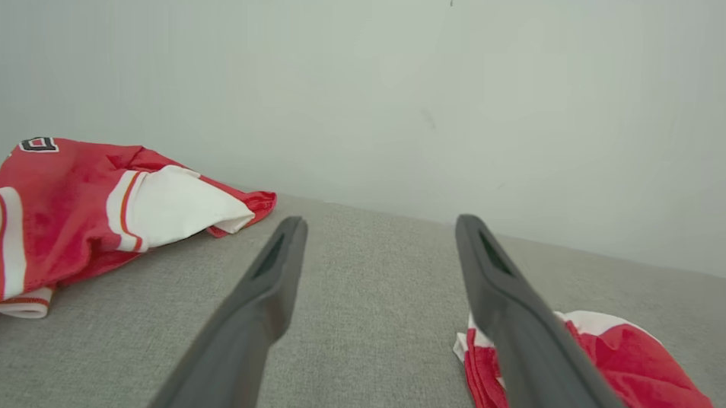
> Kindly provide the distance between point x=63, y=227 and point x=600, y=90. In millimeters, please. Digits only.
665
> Point x=441, y=53 is how far from point x=21, y=84? In millimeters, please. Digits only.
616
> Could you estimate how far point x=63, y=227 is from the camera? In millimeters, please. Digits only.
232
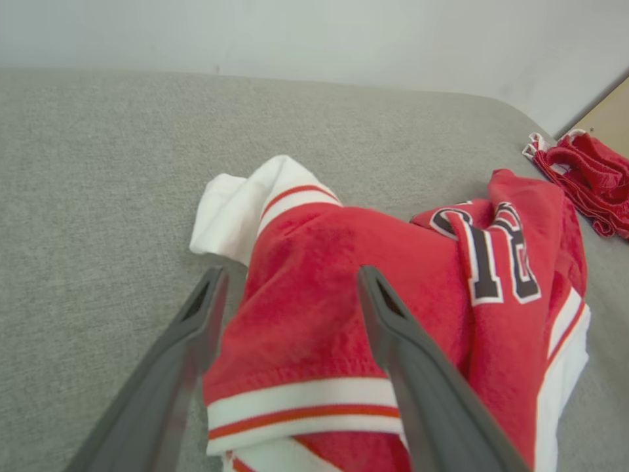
> Kindly provide the distance between point x=251, y=151 and point x=137, y=446. In millimeters, please. Digits only.
195
> Point x=451, y=256 is how far from point x=599, y=219? In millimeters, please. Digits only.
329
> Could you estimate how far point x=599, y=219 is from the camera? In millimeters, please. Digits only.
352
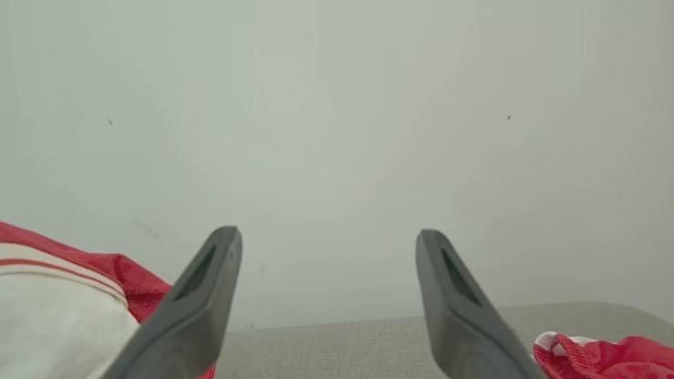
> Kindly provide the distance between point x=568, y=68 and point x=599, y=358. In millimeters, please. Digits only.
424
> Point x=159, y=367 is how far from point x=198, y=215? In millimeters, please. Digits only.
604
> Could you estimate how far point x=410, y=19 is from the camera? In millimeters, please. Digits only.
593
